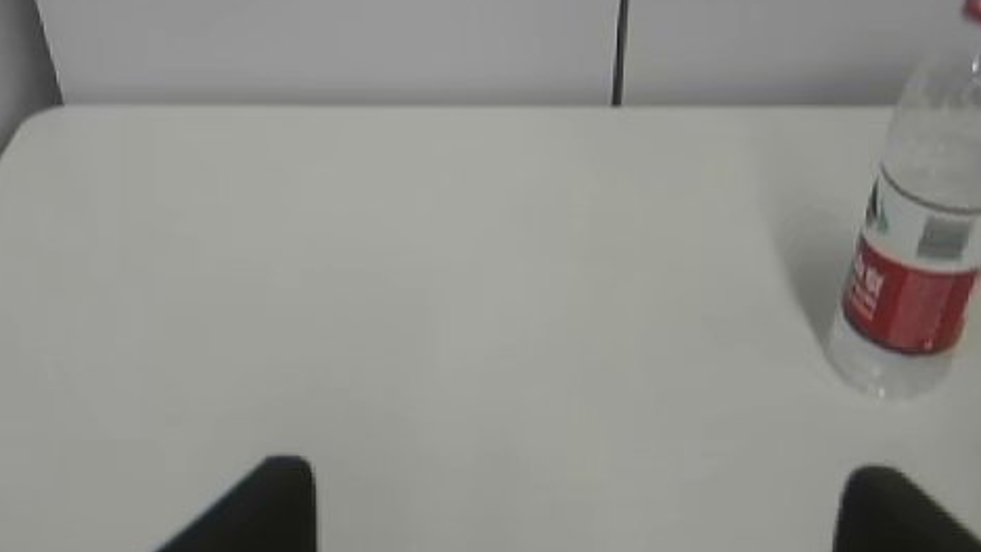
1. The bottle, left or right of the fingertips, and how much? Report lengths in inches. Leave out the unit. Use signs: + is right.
+6.6
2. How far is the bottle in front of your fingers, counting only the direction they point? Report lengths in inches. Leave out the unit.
13.4
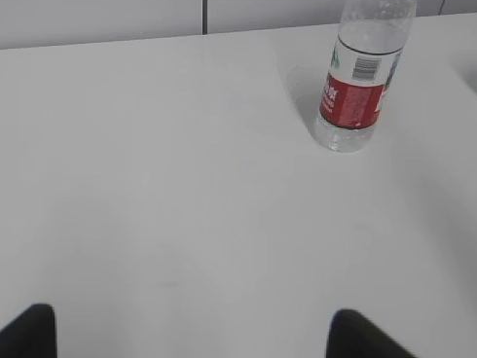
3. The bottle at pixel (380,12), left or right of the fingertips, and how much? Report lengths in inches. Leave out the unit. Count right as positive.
+6.3
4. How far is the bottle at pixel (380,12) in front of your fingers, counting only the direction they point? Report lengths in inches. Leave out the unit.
13.6
